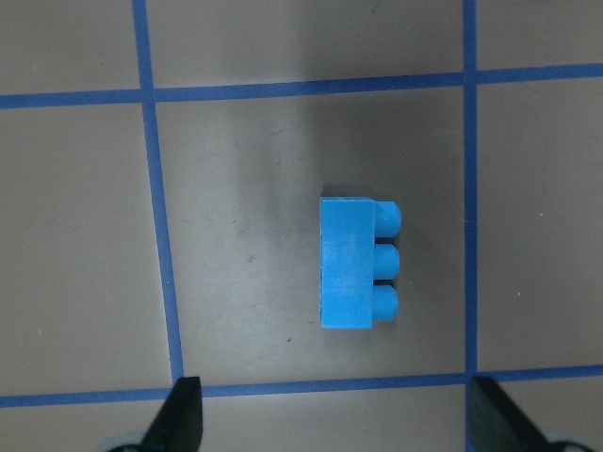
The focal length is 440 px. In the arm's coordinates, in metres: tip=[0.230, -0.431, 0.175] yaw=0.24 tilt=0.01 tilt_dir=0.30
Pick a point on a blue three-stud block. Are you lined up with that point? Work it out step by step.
Blue three-stud block: at (354, 261)
Spot straight below the gripper: (319, 282)
Gap right in the picture ≈ 0.025 m
Gap up in the picture ≈ 0.015 m
Picture right, in the arm's axes = (cos(yaw), sin(yaw)) = (cos(0.24), sin(0.24)) = (0.971, 0.238)
Picture up, in the arm's axes = (-sin(yaw), cos(yaw)) = (-0.238, 0.971)
Move = gap right × picture right + gap up × picture up = 0.025 × (0.971, 0.238) + 0.015 × (-0.238, 0.971) = (0.021, 0.021) m
New position = tip + move = (0.230, -0.431) + (0.021, 0.021) = (0.251, -0.410) m
Length of the move = √(0.021² + 0.021²) = 0.030 m
Lined up (within 0.02 m)? 0.030 ≥ 0.02, so no
